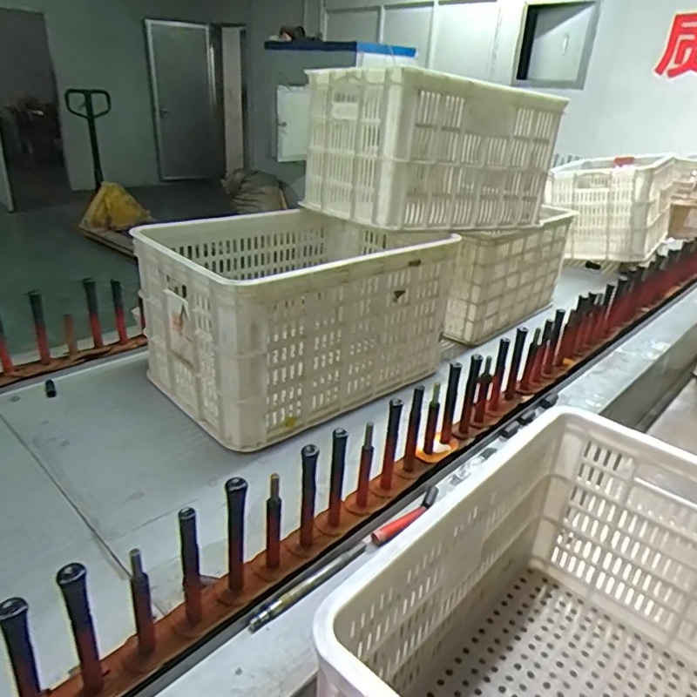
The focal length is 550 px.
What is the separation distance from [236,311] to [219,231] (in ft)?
1.22

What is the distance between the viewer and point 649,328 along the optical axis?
1495 millimetres

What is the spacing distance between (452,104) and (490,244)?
1.119ft

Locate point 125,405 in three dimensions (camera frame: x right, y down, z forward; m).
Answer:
(-0.411, 0.105, 1.016)

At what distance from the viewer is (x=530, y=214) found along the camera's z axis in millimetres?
1193

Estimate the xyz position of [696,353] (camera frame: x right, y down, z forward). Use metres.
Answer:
(1.069, 0.015, 1.688)

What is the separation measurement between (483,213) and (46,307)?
871mm

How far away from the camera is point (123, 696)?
505mm

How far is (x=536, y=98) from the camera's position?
1086 mm

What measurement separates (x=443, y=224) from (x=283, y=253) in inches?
14.22

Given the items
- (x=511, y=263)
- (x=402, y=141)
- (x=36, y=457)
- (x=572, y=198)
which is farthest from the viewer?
(x=572, y=198)

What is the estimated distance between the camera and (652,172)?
1807 mm

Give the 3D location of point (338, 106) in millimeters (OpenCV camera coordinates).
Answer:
(-19, -464, 1055)

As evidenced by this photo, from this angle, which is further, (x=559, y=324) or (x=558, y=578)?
(x=559, y=324)

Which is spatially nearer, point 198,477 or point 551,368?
point 198,477

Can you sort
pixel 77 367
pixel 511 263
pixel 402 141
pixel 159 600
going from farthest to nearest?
pixel 511 263, pixel 77 367, pixel 402 141, pixel 159 600

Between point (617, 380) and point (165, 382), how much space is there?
3.079ft

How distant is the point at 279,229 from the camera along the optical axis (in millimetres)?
1182

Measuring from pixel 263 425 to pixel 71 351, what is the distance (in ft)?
1.66

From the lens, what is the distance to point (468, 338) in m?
1.30

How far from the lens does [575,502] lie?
83.7 cm

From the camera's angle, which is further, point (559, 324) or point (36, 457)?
point (559, 324)

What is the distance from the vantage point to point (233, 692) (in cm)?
53.0
